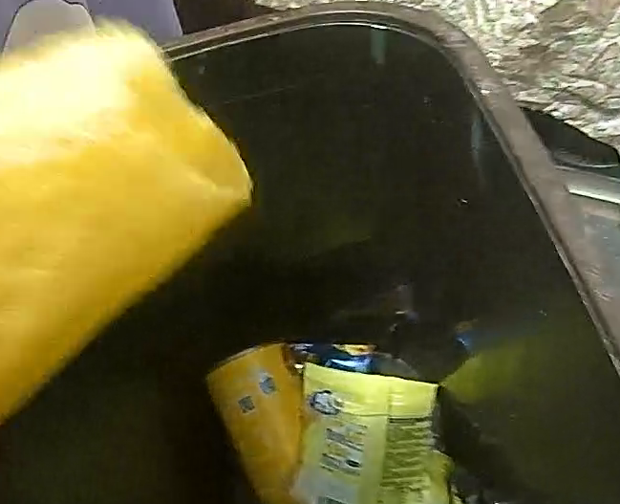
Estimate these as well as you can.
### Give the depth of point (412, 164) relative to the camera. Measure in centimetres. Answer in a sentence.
Point (412, 164) sits 30.5 cm from the camera.

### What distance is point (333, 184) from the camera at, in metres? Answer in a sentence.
From the lens, point (333, 184) is about 0.340 m away.

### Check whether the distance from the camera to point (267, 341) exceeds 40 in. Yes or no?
no

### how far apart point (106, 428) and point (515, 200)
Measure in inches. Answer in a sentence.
The real-world distance between point (106, 428) and point (515, 200) is approximately 8.2 in.

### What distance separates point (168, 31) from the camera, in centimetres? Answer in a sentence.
Point (168, 31) is at a depth of 36.8 cm.

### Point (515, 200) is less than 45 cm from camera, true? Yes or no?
yes

